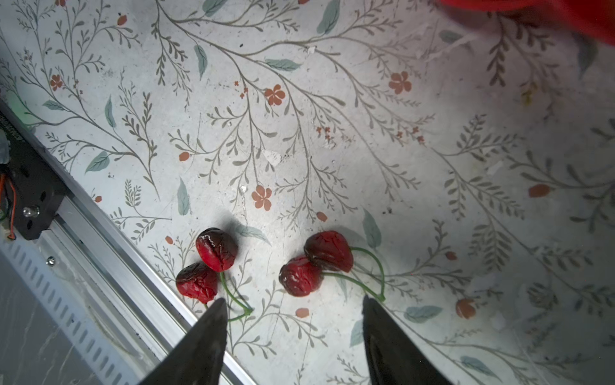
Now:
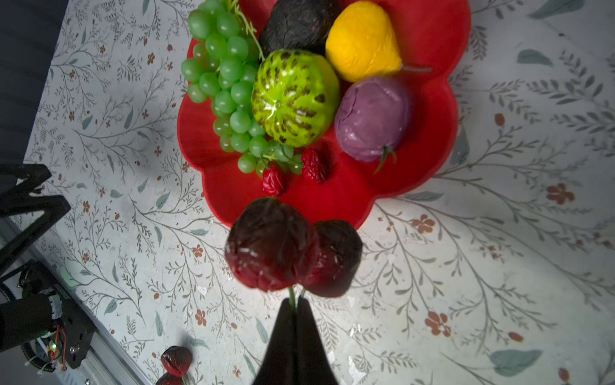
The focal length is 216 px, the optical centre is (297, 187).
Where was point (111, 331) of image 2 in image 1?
[97, 198]
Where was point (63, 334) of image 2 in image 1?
[11, 189]
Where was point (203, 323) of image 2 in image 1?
[264, 206]
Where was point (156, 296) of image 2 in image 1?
[183, 157]
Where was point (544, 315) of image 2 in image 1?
out of view
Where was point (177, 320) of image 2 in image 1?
[217, 196]
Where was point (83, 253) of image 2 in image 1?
[52, 75]
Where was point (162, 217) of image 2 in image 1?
[212, 31]
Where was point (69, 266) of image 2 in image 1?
[25, 92]
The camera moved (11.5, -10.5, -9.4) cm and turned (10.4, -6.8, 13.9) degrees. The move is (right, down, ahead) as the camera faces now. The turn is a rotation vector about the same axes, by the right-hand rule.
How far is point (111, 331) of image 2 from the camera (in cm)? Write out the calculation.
Same point in image 1: (97, 198)
Lens distortion: small, but non-square pixels can throw off triangulation
Depth by eye ≈ 31.5 cm
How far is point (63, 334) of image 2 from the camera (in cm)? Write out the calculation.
Same point in image 1: (11, 189)
Lens distortion: small, but non-square pixels can throw off triangulation
Depth by eye ≈ 34.0 cm
